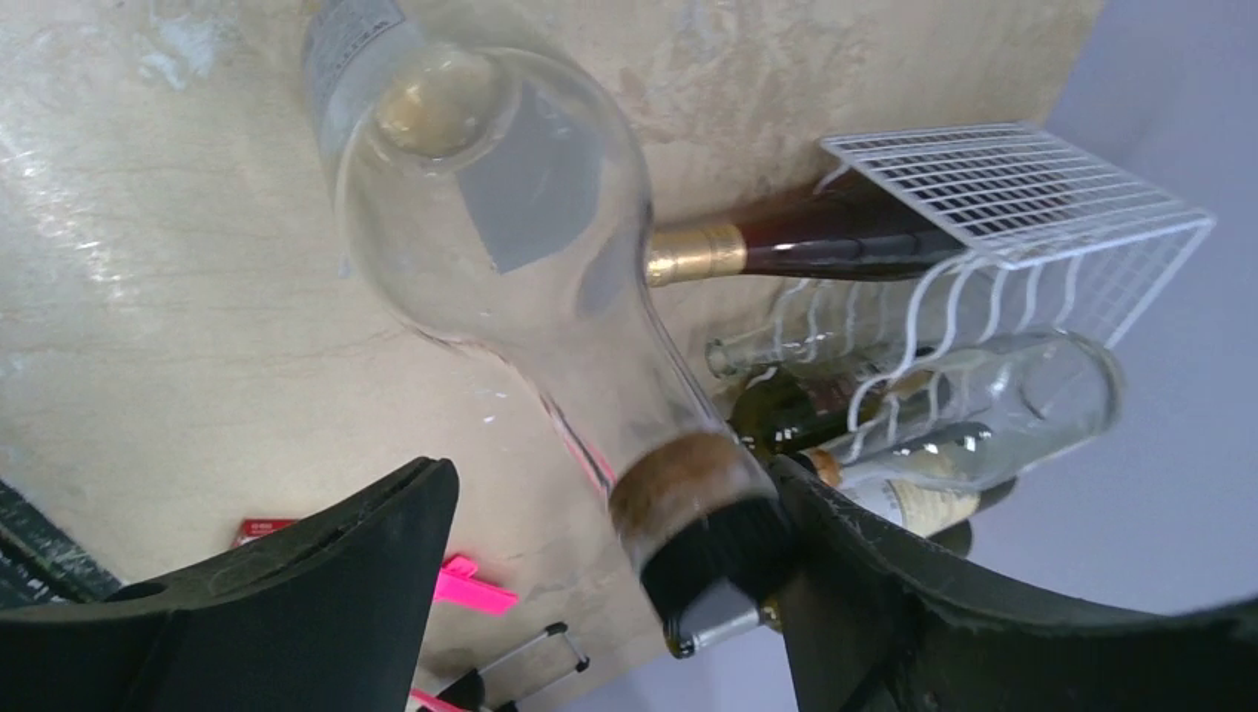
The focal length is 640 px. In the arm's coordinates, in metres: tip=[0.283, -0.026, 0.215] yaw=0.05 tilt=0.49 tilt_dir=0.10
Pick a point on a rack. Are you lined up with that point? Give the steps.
Rack: at (1080, 238)
Going straight down, the gripper lands at: (393, 112)
Gap right in the picture ≈ 0.314 m
Gap up in the picture ≈ -0.075 m
Picture right, in the arm's axes = (cos(yaw), sin(yaw)) = (cos(0.05), sin(0.05)) = (0.999, 0.050)
Picture up, in the arm's axes = (-sin(yaw), cos(yaw)) = (-0.050, 0.999)
Move = gap right × picture right + gap up × picture up = 0.314 × (0.999, 0.050) + (-0.075) × (-0.050, 0.999) = (0.317, -0.059) m
New position = tip + move = (0.283, -0.026) + (0.317, -0.059) = (0.600, -0.085) m
Length of the move = √(0.317² + (-0.059)²) = 0.322 m
Lined up (within 0.02 m)? 0.322 ≥ 0.02, so no
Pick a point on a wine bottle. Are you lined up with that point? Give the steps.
Wine bottle: at (853, 236)
Going straight down, the gripper lands at: (393, 112)
Gap right in the picture ≈ 0.231 m
Gap up in the picture ≈ -0.098 m
Picture right, in the arm's axes = (cos(yaw), sin(yaw)) = (cos(0.05), sin(0.05)) = (0.999, 0.050)
Picture up, in the arm's axes = (-sin(yaw), cos(yaw)) = (-0.050, 0.999)
Move = gap right × picture right + gap up × picture up = 0.231 × (0.999, 0.050) + (-0.098) × (-0.050, 0.999) = (0.236, -0.086) m
New position = tip + move = (0.283, -0.026) + (0.236, -0.086) = (0.519, -0.112) m
Length of the move = √(0.236² + (-0.086)²) = 0.251 m
Lined up (within 0.02 m)? 0.251 ≥ 0.02, so no
